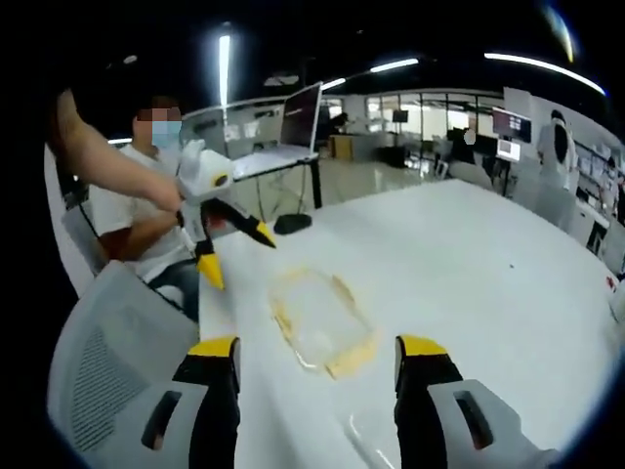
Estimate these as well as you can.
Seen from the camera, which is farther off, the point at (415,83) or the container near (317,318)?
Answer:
The point at (415,83)
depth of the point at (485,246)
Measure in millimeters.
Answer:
385 mm
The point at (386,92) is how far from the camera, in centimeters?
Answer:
402.2 cm
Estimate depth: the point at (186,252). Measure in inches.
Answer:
22.7 in
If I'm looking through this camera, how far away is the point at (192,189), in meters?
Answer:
0.242 m
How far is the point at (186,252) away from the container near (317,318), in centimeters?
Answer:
52.2 cm
